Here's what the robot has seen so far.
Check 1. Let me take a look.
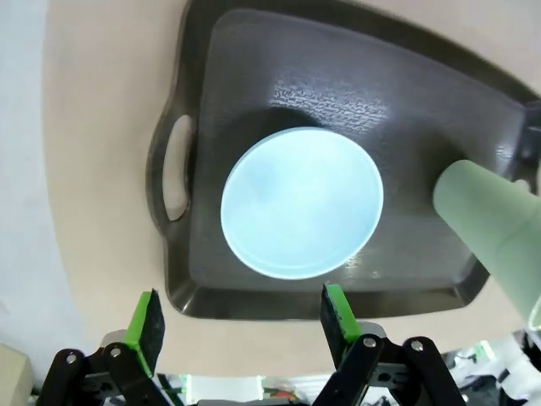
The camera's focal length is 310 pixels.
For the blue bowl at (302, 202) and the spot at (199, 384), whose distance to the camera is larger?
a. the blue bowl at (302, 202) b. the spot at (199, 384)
b

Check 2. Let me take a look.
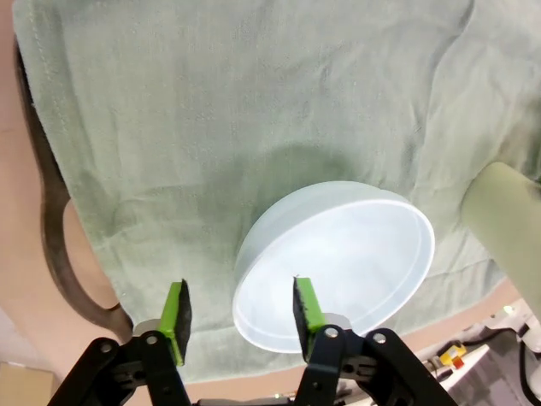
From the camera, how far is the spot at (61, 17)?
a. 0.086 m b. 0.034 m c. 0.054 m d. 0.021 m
a

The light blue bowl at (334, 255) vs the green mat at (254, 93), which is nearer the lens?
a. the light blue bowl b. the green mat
b

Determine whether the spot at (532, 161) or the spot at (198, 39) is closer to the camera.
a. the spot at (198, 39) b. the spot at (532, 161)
a

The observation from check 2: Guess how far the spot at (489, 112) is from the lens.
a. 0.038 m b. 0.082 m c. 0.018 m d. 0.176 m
d

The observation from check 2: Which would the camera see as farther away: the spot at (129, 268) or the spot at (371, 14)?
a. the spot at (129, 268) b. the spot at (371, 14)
a

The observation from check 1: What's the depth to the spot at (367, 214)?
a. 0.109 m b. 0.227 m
b

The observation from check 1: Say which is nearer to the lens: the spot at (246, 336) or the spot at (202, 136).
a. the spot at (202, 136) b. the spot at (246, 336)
a

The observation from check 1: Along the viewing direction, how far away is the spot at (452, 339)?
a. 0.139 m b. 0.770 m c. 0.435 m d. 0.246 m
c

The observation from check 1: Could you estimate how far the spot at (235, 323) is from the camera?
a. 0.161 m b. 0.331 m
b

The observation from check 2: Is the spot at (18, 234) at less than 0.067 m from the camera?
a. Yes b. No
b

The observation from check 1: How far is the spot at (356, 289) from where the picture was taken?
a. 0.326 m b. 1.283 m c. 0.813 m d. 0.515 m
a

